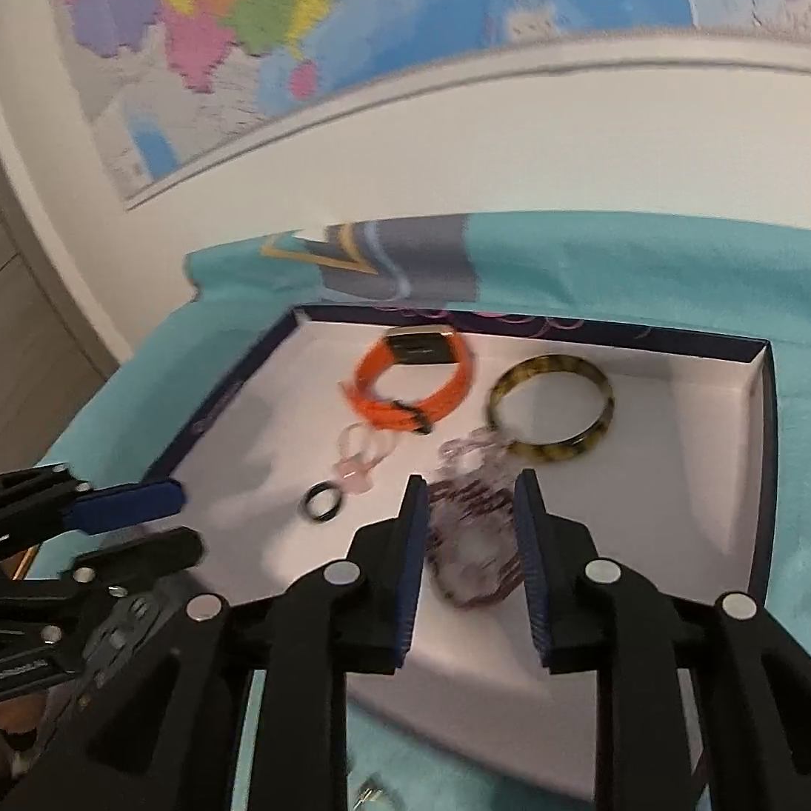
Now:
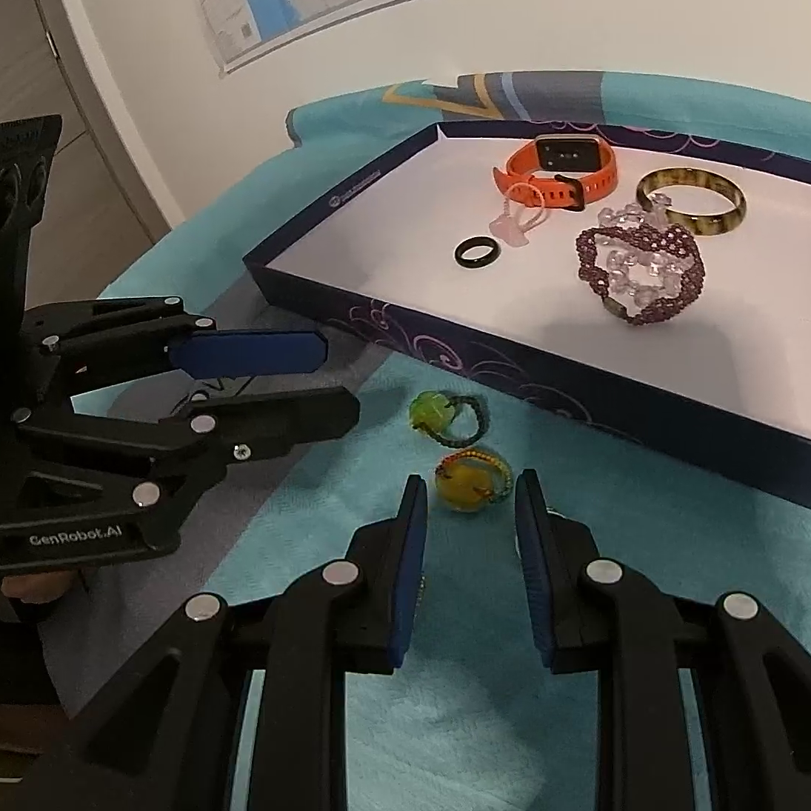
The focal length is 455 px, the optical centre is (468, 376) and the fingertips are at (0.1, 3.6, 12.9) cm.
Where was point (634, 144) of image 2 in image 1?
[490, 330]
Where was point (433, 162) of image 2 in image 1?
[294, 357]
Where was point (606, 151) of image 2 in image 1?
[460, 343]
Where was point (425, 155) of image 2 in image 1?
[285, 349]
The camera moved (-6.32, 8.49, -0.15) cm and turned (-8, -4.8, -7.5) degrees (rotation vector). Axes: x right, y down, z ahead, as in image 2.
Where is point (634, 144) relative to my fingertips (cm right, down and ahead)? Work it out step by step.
Same point in image 1: (490, 330)
Lens distortion: too large to triangulate
Estimated depth ≈ 23.5 cm
Right of the camera ≈ 10.0 cm
Down from the camera ≈ -13.9 cm
Offset = (right, down, depth) - fingertips = (10.0, -13.9, 23.5) - (0.1, 3.6, 12.9) = (9.9, -17.5, 10.6) cm
Between the fingers? no
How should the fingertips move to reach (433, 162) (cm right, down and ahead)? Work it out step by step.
Same point in image 1: (294, 357)
Lens distortion: too large to triangulate
Estimated depth ≈ 30.7 cm
Right of the camera ≈ -2.5 cm
Down from the camera ≈ -15.7 cm
Offset = (right, down, depth) - fingertips = (-2.5, -15.7, 30.7) - (0.1, 3.6, 12.9) = (-2.6, -19.3, 17.8) cm
Between the fingers? no
